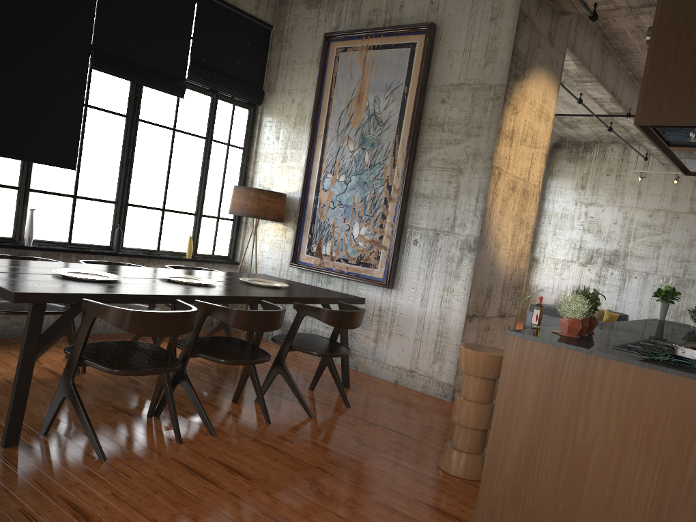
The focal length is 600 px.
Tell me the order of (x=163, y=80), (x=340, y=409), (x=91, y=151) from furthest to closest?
1. (x=163, y=80)
2. (x=91, y=151)
3. (x=340, y=409)

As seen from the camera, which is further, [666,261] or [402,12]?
[666,261]

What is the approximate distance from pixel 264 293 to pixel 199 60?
383cm

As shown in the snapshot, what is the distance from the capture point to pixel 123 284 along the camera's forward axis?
480cm

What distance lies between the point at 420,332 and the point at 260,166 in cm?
353

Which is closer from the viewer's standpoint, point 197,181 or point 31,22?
point 31,22

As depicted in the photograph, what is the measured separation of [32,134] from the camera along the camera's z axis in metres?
6.39

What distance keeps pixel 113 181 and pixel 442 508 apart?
5.44m

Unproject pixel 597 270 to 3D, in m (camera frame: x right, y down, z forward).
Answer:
(6.82, 0.26, 16.55)

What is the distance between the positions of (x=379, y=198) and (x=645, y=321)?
10.6ft

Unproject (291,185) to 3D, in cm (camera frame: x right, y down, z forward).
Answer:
(-78, -103, 838)

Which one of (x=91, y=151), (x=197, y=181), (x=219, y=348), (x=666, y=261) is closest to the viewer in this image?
(x=219, y=348)

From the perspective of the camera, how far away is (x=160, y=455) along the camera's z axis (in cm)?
405

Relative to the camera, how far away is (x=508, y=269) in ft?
24.2

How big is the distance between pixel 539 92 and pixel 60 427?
242 inches

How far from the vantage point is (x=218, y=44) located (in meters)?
8.06

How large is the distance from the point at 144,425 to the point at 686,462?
11.8ft

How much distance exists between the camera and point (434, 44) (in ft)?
23.4

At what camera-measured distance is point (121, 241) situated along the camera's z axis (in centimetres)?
732

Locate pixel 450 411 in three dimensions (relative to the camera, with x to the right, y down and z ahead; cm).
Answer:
(107, 158, 629)

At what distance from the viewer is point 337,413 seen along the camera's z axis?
18.5 feet

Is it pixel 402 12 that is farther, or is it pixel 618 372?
pixel 402 12

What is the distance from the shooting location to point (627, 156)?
16277 millimetres
